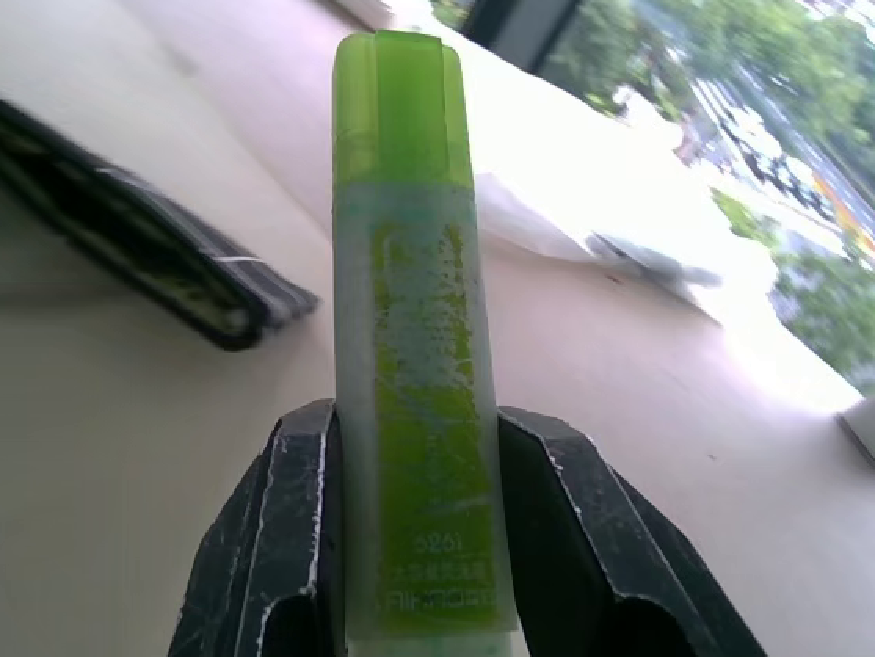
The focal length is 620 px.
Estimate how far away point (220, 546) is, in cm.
6.4
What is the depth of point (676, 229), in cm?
45.6
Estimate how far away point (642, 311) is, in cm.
44.3
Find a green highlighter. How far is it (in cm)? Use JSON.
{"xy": [428, 569], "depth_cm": 8.3}
